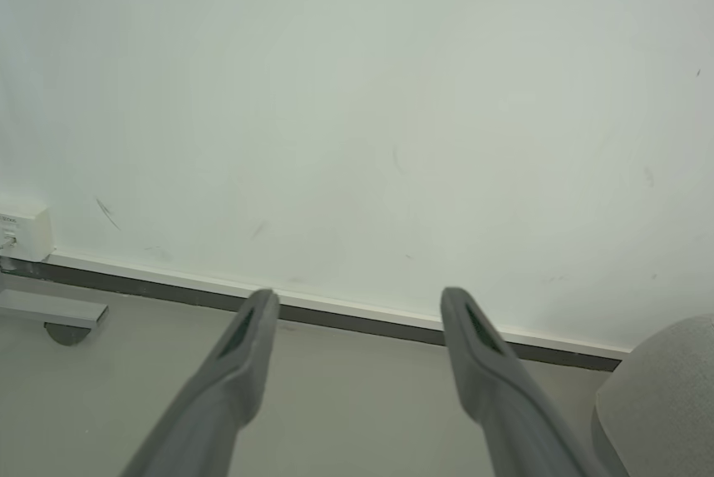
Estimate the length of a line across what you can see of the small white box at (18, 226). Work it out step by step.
Actual size ≈ 10.7 cm
Opposite edges: (13, 199), (25, 260)
Size in pixels = √((25 − 13)² + (260 − 199)²) = 62 px
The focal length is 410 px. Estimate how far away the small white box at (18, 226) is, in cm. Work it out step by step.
Distance = focal length × actual size / size in pixels = 410 × 10.7 / 62 = 70.8 cm
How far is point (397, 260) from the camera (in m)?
0.762
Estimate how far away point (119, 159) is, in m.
0.655
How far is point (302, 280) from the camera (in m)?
0.786
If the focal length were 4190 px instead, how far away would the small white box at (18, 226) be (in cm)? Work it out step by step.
Distance = focal length × actual size / size in pixels = 4190 × 10.7 / 62 = 723.1 cm
